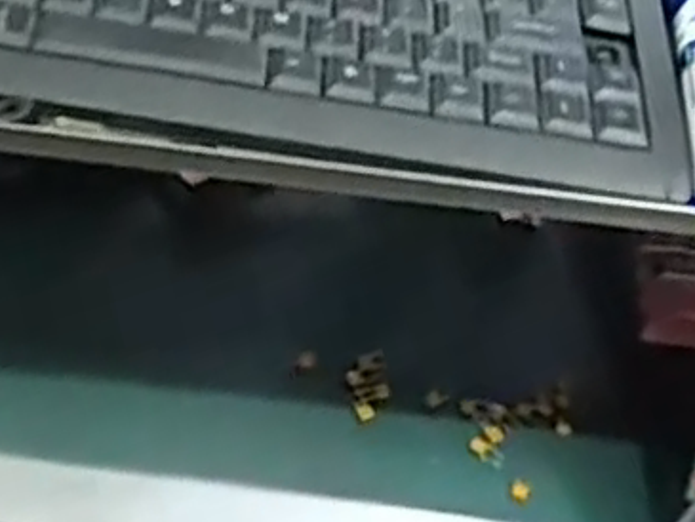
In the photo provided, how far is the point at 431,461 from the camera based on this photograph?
50.5cm

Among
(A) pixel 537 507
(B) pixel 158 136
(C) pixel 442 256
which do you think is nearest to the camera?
(B) pixel 158 136

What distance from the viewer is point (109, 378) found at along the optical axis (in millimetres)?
522

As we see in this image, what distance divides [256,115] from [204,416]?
0.178 metres

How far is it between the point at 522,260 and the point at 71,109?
0.286 metres

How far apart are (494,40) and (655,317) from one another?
123 mm

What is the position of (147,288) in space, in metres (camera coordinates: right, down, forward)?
(-0.089, 0.012, 0.527)

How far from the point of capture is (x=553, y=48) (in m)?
0.427

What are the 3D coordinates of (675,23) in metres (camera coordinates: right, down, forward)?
(0.120, -0.087, 0.464)

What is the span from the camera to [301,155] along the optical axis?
0.383 metres

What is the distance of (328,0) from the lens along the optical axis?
0.420m

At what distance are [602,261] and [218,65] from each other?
25.1 centimetres

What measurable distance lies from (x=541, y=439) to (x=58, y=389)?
0.209m

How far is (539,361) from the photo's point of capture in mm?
588

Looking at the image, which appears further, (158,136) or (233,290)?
(233,290)

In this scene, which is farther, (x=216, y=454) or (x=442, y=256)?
(x=442, y=256)

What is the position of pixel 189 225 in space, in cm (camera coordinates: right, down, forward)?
(-6.9, -1.6, 52.5)

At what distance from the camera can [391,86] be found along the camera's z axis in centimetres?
39.9

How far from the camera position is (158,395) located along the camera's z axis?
52.1 cm

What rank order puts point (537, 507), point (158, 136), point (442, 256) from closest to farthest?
point (158, 136) < point (537, 507) < point (442, 256)

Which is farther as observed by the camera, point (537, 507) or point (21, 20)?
point (537, 507)

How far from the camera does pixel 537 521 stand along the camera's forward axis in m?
0.495
